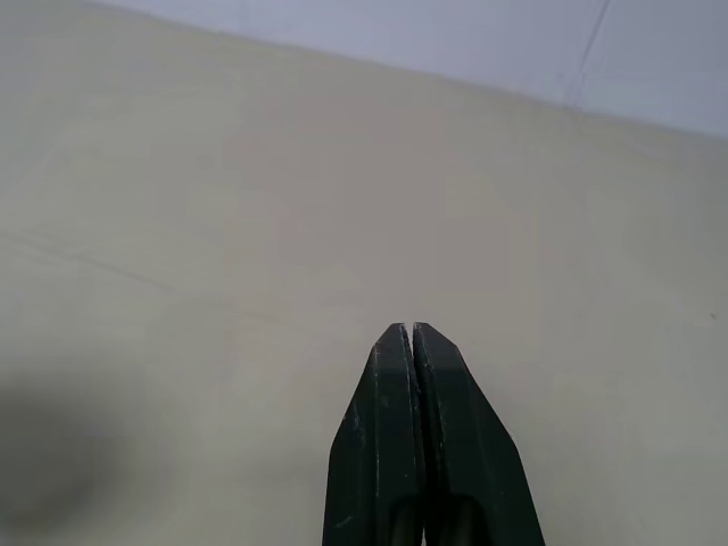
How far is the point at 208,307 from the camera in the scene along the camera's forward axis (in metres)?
0.225

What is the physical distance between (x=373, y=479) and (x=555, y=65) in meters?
0.571

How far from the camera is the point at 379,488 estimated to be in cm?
6.0

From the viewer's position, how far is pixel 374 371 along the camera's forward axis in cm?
7.7

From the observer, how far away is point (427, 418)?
0.072m

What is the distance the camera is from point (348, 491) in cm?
6.1

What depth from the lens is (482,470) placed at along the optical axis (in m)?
0.063

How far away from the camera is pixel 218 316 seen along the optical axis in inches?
8.66

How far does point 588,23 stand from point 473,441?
559mm

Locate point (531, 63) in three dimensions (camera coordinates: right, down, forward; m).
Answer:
(0.199, -0.246, 0.517)

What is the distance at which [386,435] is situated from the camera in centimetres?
6.7

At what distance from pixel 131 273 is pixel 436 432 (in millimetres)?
219

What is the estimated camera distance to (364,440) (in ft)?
0.218

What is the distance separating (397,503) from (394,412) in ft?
0.046

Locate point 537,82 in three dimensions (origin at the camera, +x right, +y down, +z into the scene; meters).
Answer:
(0.210, -0.227, 0.528)

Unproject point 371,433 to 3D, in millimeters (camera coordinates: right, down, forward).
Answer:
(2, 24, 67)
